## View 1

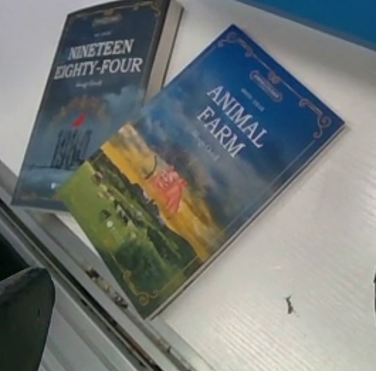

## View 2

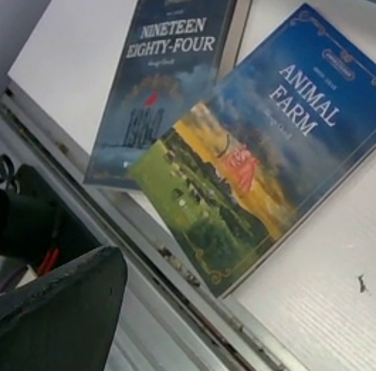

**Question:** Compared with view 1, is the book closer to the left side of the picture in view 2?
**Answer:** No.

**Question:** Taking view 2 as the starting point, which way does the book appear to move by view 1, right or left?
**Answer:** Left.

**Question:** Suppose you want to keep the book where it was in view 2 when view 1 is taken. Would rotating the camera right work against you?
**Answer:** Yes.

